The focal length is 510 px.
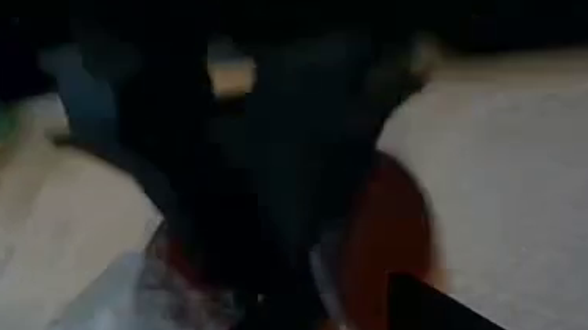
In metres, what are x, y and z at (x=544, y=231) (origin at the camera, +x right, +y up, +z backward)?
(0.113, -0.030, -0.226)

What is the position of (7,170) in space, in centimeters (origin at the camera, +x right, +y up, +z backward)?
(-22.5, -0.5, -39.9)

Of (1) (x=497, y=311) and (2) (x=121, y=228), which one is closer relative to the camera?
(1) (x=497, y=311)

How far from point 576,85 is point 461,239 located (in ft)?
0.360

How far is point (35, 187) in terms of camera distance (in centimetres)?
37.4

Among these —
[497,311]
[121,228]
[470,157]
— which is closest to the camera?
[497,311]

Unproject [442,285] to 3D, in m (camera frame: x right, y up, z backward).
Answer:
(0.067, -0.055, -0.227)

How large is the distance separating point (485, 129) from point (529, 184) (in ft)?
0.139

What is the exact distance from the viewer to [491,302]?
0.215m

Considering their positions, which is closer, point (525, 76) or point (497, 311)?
point (497, 311)

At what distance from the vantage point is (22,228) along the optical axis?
1.146 ft

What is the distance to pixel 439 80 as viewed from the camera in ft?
1.002

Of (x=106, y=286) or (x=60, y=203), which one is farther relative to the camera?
(x=60, y=203)

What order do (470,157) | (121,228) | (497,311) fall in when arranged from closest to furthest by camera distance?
1. (497,311)
2. (470,157)
3. (121,228)

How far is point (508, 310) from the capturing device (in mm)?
210

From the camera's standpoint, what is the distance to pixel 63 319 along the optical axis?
28.6 cm

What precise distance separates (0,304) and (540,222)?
0.313 m

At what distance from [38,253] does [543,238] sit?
0.978 feet

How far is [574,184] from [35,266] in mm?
314

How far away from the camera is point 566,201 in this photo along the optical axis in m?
0.232

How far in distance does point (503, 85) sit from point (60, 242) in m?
0.288

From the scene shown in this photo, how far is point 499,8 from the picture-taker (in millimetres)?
70

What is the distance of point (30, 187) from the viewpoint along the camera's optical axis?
14.81 inches
